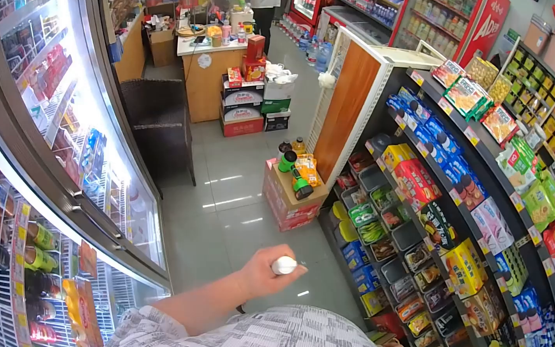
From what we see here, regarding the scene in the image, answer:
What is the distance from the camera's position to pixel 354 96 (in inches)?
41.14

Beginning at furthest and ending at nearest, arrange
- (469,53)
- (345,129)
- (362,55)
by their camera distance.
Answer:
(469,53)
(345,129)
(362,55)

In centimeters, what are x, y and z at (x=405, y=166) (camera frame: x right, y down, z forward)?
(58.2, -2.2, 98.4)

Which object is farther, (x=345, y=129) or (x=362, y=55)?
(x=345, y=129)

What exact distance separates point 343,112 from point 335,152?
259 millimetres

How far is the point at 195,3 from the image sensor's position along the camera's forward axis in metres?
2.402

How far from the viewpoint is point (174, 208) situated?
1.855m

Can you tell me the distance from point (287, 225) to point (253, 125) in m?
1.195

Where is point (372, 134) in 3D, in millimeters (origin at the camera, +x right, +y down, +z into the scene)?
(501, -199, 1181)

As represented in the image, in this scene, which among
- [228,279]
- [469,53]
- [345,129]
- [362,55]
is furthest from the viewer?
[469,53]

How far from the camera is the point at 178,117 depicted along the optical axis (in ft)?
5.868

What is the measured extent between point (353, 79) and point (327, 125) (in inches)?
14.85

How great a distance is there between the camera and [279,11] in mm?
4483

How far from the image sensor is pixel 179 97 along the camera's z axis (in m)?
1.755

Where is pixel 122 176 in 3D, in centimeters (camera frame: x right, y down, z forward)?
(-94.8, 3.6, 124.9)

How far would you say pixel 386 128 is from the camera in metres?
1.199

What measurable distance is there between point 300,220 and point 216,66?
148.7cm

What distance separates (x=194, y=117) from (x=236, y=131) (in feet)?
1.633

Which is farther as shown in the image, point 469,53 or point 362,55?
point 469,53

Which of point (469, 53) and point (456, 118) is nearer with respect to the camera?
point (456, 118)

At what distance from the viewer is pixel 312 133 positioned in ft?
5.145

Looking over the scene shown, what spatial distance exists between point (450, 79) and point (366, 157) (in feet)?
2.055

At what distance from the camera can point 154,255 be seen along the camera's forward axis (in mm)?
1360
